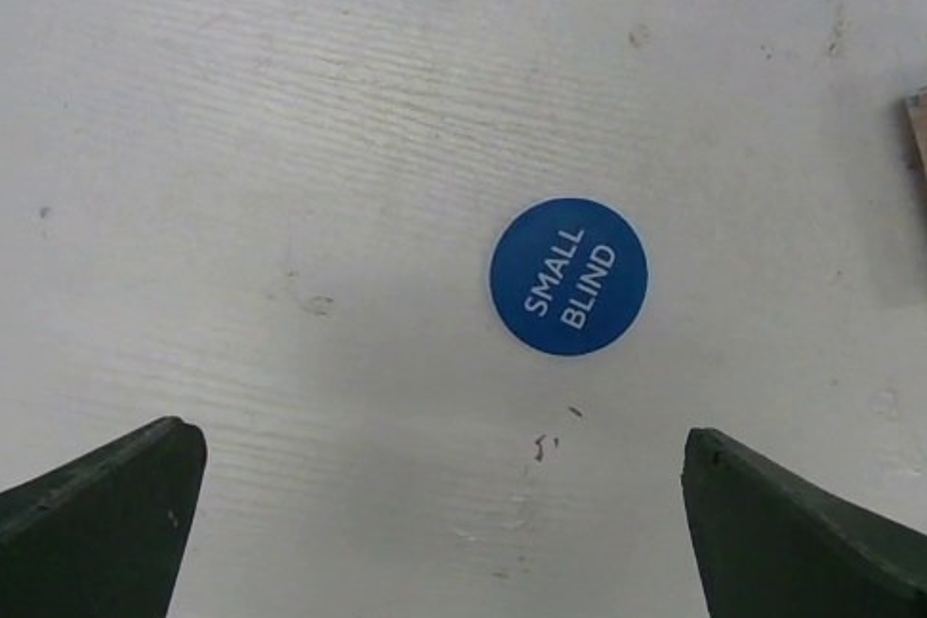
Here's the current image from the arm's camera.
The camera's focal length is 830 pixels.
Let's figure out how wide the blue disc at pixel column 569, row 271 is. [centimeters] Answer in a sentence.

The real-world width of the blue disc at pixel column 569, row 271 is close to 4.9 cm.

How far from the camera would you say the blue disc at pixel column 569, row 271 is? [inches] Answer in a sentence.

The estimated depth of the blue disc at pixel column 569, row 271 from the camera is 10.1 in.

